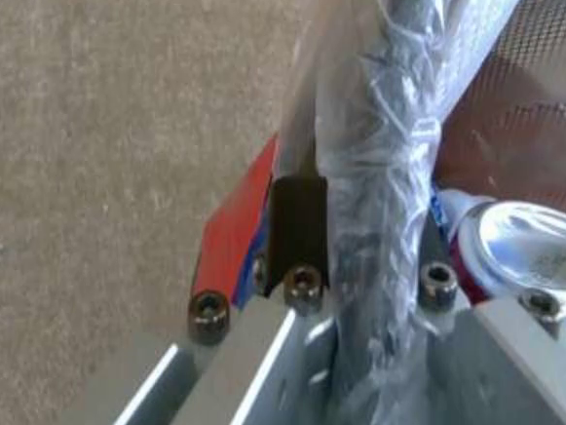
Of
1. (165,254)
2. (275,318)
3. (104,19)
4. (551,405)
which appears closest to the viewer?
(551,405)

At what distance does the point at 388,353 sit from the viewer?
0.336ft

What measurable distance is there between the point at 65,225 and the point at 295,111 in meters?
0.350

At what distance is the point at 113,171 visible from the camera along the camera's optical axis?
0.458m

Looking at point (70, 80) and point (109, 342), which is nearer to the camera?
point (109, 342)

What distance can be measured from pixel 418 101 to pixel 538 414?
0.062 m

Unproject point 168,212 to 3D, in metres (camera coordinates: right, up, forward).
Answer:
(-0.111, 0.001, 0.466)

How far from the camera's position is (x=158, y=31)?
529 millimetres

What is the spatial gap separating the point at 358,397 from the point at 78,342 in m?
0.353

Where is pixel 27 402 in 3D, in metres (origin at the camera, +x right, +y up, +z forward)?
(-0.194, -0.108, 0.373)

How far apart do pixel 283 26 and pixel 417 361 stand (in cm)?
54.8

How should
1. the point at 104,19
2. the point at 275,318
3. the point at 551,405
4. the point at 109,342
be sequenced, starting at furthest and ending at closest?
the point at 104,19
the point at 109,342
the point at 275,318
the point at 551,405

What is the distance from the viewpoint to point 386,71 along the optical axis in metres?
0.118

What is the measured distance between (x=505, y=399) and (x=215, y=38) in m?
0.523

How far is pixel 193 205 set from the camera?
479 mm

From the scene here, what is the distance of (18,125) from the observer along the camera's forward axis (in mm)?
435

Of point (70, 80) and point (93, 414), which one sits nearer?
point (93, 414)

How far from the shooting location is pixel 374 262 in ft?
0.349

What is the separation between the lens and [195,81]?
528mm

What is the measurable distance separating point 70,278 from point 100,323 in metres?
0.039

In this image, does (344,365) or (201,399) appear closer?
(201,399)

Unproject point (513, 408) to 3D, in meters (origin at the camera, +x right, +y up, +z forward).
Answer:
(0.038, -0.024, 0.079)

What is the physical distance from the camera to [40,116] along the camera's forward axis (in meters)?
0.446
